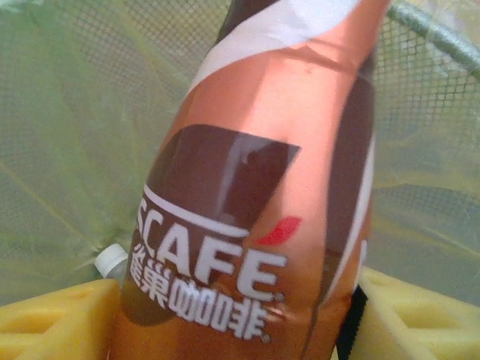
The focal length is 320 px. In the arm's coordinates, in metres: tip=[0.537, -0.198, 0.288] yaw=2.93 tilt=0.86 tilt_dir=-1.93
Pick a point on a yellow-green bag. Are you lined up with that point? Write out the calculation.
Yellow-green bag: at (44, 134)
Spot straight below the gripper: (221, 284)
Gap right in the picture ≈ -0.082 m
Gap up in the picture ≈ 0.072 m
Picture right, in the arm's axes = (cos(yaw), sin(yaw)) = (cos(2.93), sin(2.93)) = (-0.978, 0.210)
Picture up, in the arm's axes = (-sin(yaw), cos(yaw)) = (-0.210, -0.978)
Move = gap right · picture right + gap up · picture up = -0.082 · (-0.978, 0.210) + 0.072 · (-0.210, -0.978) = (0.065, -0.088) m
Target = tip + move = (0.537, -0.198) + (0.065, -0.088) = (0.602, -0.286) m
Length of the move = √(0.065² + (-0.088)²) = 0.109 m
Lined up (within 0.02 m)? 0.109 ≥ 0.02, so no
